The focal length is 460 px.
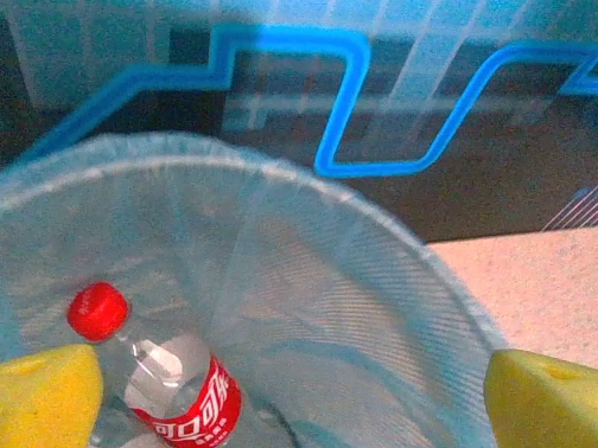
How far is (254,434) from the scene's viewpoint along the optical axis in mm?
406

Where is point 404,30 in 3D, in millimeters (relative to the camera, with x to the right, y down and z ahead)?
(74, -138, 323)

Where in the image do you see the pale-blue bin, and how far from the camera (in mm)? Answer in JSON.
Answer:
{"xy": [380, 274], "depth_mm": 243}

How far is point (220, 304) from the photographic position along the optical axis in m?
0.312

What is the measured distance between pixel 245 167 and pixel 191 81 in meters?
0.114

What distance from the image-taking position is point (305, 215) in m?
0.246

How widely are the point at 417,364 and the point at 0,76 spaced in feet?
0.965

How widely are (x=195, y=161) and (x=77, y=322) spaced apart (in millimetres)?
114

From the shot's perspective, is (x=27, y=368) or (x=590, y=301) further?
(x=590, y=301)

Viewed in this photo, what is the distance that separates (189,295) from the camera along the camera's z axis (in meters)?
0.305

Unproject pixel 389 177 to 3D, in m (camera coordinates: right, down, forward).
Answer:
(0.091, -0.047, 0.466)

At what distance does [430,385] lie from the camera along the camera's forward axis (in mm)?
236

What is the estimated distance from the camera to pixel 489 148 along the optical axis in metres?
0.470

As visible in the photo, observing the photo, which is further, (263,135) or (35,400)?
(263,135)

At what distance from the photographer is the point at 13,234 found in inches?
7.69

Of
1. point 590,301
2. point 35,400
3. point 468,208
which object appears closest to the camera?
point 35,400

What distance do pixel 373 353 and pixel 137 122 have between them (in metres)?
0.226

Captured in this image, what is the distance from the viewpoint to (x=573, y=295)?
0.613 m
